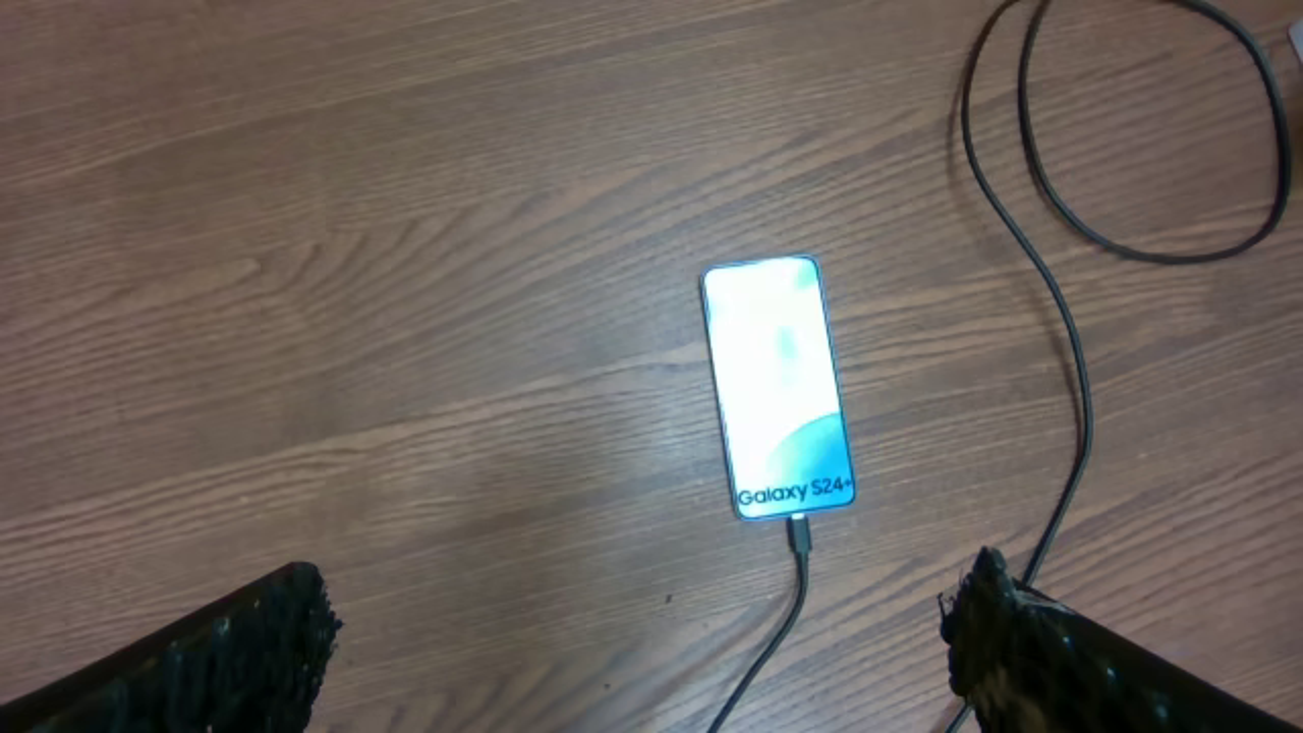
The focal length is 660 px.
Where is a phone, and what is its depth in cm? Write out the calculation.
Position in the image: (766, 304)
Edge pixels: (756, 261), (797, 512)
Size in pixels = sqrt((797 - 756)^2 + (512 - 261)^2) = 254 px
Actual size ≈ 15.7 cm
Distance from the camera = focal length * actual size / size in pixels = 660 * 15.7 / 254 = 40.8 cm
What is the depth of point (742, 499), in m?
0.399
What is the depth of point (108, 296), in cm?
40.1
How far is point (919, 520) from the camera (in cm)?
41.0
